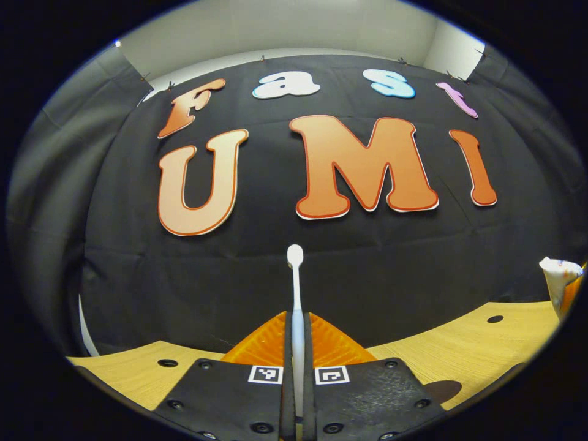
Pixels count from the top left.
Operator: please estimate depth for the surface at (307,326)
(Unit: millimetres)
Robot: roughly 110 millimetres
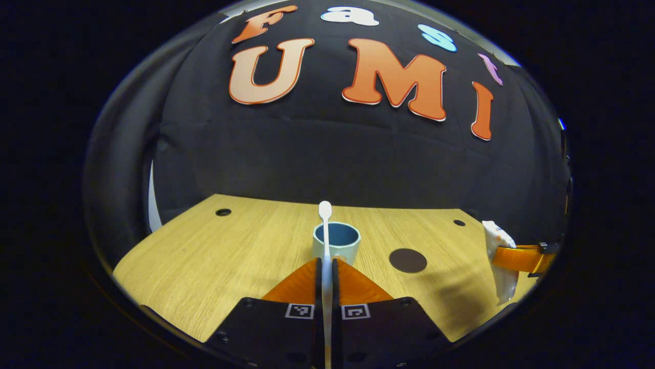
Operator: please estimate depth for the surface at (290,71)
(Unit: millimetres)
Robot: roughly 400 millimetres
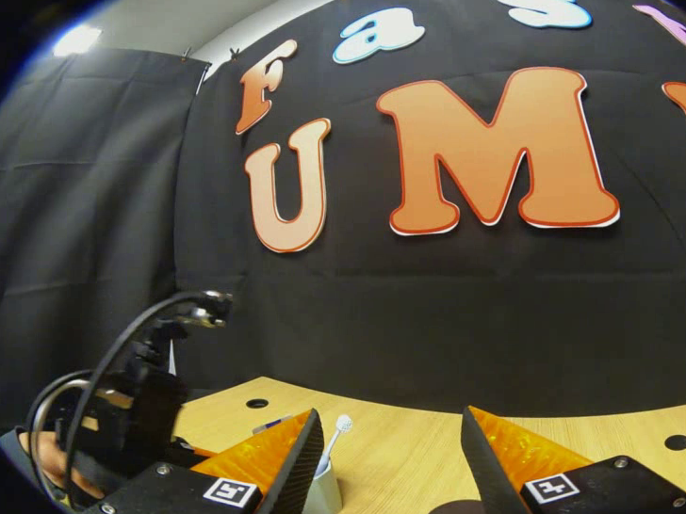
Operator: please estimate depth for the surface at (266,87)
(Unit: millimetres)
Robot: roughly 727 millimetres
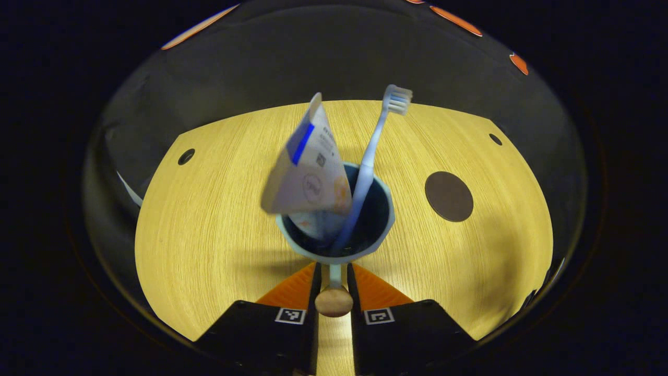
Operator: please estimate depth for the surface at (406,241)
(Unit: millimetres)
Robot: roughly 199 millimetres
